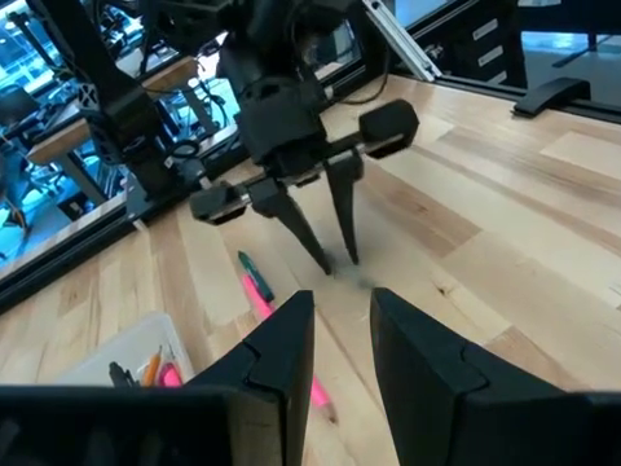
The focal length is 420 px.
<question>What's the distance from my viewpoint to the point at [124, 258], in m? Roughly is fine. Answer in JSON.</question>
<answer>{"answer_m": 0.53}</answer>
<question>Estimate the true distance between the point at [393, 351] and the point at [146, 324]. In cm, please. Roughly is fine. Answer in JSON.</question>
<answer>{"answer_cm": 30}</answer>
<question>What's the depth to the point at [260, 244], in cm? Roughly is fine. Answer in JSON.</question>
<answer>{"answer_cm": 42}</answer>
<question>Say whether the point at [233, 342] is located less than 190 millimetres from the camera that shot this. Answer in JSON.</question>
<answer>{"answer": false}</answer>
